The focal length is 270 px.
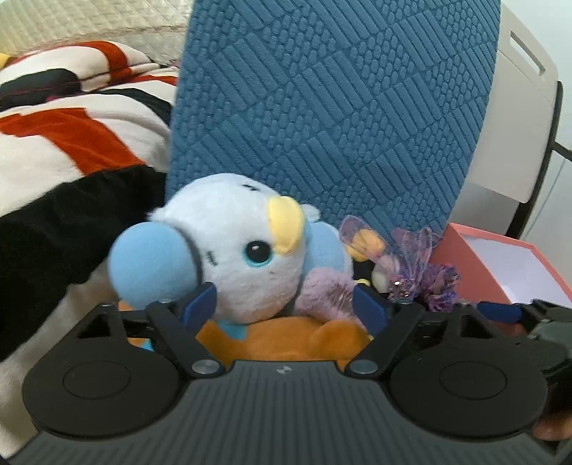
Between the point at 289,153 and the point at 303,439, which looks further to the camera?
the point at 289,153

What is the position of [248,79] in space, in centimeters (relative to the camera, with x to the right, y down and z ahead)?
(-4.2, -16.9, 24.3)

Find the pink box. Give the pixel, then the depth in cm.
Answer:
(501, 265), 40.5 cm

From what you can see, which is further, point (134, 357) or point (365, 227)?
point (365, 227)

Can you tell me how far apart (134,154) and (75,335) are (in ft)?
0.880

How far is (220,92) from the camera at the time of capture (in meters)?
0.246

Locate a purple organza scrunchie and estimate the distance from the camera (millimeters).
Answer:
(422, 272), 261 millimeters

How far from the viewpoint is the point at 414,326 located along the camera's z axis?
85mm

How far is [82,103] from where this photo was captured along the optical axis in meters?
0.263

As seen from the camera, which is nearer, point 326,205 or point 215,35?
point 215,35

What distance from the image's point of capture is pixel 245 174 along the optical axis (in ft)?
0.965

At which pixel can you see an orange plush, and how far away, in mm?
(286, 340), 179 mm

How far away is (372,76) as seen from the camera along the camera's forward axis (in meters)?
0.252

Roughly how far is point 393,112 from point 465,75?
12.2 cm

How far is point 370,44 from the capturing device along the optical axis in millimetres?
234

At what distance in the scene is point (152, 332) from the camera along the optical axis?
0.293 feet

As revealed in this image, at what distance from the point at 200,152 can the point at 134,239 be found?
15.1 centimetres

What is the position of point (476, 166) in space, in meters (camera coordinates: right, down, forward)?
(0.322, -0.132, 0.379)

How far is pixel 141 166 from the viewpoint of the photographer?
271 millimetres

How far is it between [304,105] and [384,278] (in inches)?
8.06
